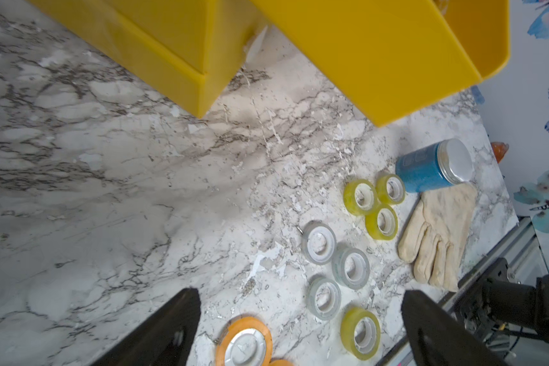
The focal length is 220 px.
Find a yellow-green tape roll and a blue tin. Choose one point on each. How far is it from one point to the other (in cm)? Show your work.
Yellow-green tape roll: at (359, 338), depth ≈ 27.2 cm
Blue tin: at (434, 167), depth ≈ 30.6 cm
Gap in the image plane ≈ 23.4 cm
Depth gap = 30.6 − 27.2 = 3.4 cm
Total distance = √(gap in the image plane² + depth gap²) = √(23.4² + 3.4²) = 23.6 cm
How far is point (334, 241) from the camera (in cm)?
27.5
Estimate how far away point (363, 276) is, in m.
0.275
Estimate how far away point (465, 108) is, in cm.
52.2
